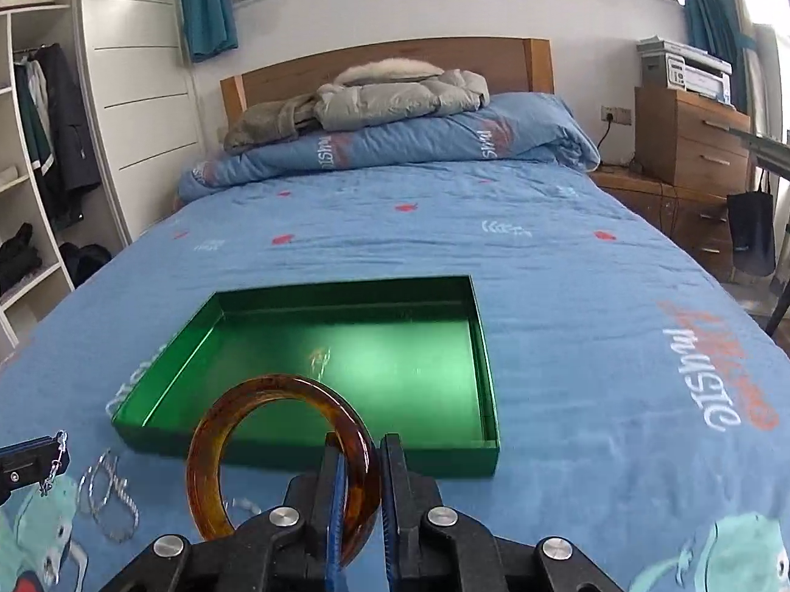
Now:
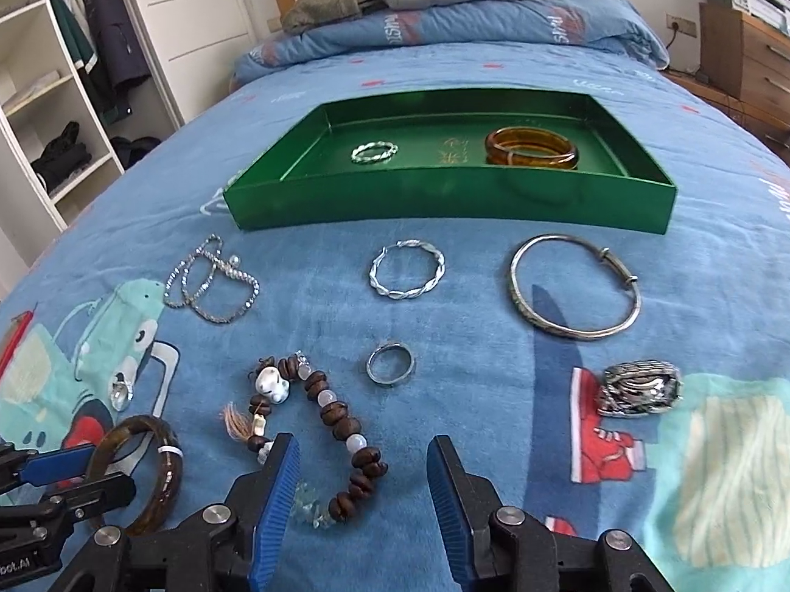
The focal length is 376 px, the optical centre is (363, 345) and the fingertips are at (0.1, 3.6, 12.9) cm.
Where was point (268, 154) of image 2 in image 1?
[153, 368]
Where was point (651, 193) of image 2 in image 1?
[476, 455]
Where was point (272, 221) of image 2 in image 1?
[154, 448]
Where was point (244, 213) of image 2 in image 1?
[130, 437]
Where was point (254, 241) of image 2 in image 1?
[140, 462]
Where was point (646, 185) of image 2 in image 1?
[470, 450]
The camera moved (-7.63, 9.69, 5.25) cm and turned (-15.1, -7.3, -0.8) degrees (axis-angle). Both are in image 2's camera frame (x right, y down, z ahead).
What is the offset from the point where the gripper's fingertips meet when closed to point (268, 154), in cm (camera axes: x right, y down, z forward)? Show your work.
In image 1: (153, 368)
Lens distortion: too large to triangulate
Estimated depth ~ 28.2 cm
Right of the camera ~ -8.0 cm
Down from the camera ~ -16.2 cm
From the fingertips = (right, down, depth) - fingertips = (-8.0, -16.2, 28.2) - (0.1, 3.6, 12.9) = (-8.1, -19.8, 15.3) cm
If I closed now, would that point be between the fingertips? no
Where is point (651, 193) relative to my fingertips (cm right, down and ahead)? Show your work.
In image 1: (476, 455)
Lens distortion: too large to triangulate
Estimated depth ~ 15.4 cm
Right of the camera ~ 16.5 cm
Down from the camera ~ -8.7 cm
From the fingertips = (right, down, depth) - fingertips = (16.5, -8.7, 15.4) - (0.1, 3.6, 12.9) = (16.4, -12.3, 2.5) cm
If I closed now, would that point be between the fingertips? no
